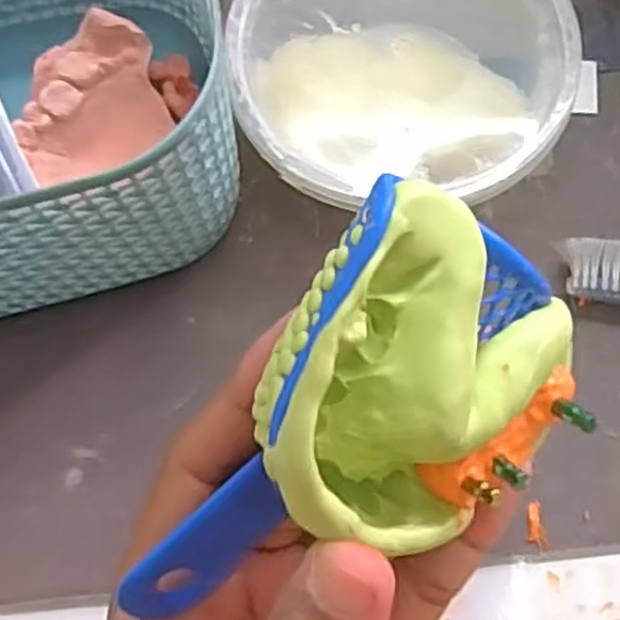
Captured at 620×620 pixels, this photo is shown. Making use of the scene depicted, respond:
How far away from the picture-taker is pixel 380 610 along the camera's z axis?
0.144 m

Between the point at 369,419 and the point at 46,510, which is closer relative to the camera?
the point at 369,419

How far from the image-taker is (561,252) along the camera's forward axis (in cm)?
24.4

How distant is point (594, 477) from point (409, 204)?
0.136 meters

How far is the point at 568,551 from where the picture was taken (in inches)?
8.73

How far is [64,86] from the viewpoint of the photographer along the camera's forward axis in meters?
0.245

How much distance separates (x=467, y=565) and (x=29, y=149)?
0.174 m

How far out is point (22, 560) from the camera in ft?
0.788

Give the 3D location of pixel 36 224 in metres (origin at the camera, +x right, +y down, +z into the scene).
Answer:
(-0.064, -0.020, 0.192)

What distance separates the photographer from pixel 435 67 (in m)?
0.251

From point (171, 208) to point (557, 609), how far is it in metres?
0.155

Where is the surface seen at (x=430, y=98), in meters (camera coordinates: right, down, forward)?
(0.038, -0.066, 0.244)

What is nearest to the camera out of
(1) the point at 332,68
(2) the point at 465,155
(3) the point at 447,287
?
(3) the point at 447,287

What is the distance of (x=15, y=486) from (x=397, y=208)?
165mm

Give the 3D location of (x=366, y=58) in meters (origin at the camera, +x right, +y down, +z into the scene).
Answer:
(0.018, -0.081, 0.252)

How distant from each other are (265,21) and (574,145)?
0.111 meters

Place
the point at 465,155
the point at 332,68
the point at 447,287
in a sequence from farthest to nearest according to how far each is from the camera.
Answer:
the point at 332,68, the point at 465,155, the point at 447,287

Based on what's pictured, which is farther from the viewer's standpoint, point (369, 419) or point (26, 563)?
point (26, 563)

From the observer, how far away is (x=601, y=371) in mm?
239

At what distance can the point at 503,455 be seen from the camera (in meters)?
0.160

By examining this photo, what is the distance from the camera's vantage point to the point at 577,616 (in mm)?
223

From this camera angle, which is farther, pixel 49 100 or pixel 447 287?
pixel 49 100

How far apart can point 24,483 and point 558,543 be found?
157 mm
